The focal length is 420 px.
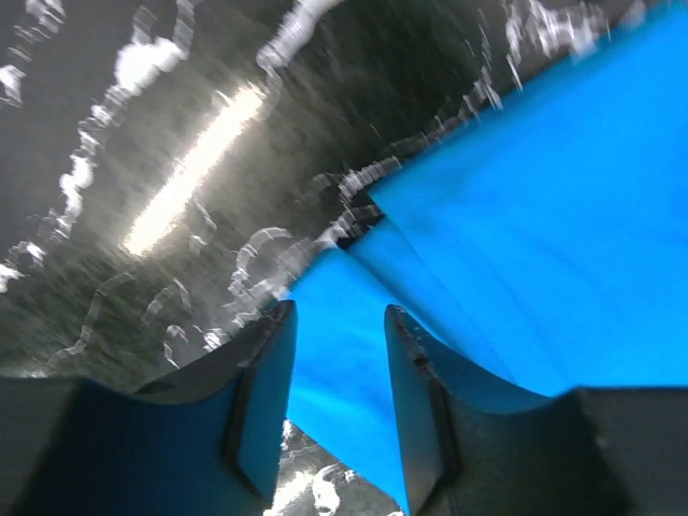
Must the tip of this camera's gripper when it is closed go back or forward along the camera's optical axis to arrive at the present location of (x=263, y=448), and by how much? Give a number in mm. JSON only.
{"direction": "back", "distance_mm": 49}

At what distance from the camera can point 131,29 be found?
0.517 ft

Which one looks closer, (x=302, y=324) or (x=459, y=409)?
(x=459, y=409)

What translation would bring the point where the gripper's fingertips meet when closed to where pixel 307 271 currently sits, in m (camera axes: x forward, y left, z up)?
(0.044, 0.015, 0.015)

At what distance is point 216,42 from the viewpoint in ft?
0.524

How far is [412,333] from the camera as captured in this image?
11.3cm

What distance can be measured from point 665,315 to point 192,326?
0.229m

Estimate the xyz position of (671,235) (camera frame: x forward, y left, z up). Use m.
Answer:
(0.185, -0.145, 0.012)

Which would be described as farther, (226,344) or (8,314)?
(8,314)

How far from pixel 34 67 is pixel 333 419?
205 millimetres

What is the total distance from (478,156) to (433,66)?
0.131 feet

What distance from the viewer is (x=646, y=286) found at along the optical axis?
19.4cm

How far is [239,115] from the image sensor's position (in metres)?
0.169

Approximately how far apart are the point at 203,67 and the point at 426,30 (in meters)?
0.087

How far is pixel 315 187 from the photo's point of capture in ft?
0.591

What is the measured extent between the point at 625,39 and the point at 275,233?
0.160m

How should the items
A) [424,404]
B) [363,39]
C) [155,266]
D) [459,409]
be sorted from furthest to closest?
[155,266] > [363,39] > [424,404] > [459,409]

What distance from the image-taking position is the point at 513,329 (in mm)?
202

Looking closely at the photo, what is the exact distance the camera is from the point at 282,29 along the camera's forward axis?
159 millimetres

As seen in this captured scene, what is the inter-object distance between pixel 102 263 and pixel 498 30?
0.640ft

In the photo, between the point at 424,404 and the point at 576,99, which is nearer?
the point at 424,404

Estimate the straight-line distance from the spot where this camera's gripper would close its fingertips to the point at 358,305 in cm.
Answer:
4.9

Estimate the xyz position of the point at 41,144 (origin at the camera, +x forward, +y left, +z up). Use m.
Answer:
(0.172, 0.126, 0.049)

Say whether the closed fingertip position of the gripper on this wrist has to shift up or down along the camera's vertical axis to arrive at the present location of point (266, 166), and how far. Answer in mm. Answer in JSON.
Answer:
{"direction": "up", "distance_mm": 60}

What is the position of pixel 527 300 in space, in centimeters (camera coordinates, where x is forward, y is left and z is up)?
(19.6, -8.5, -1.8)

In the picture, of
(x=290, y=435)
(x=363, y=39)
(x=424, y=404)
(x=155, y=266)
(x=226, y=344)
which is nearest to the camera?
(x=424, y=404)

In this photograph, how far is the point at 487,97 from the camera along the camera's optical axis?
169 mm
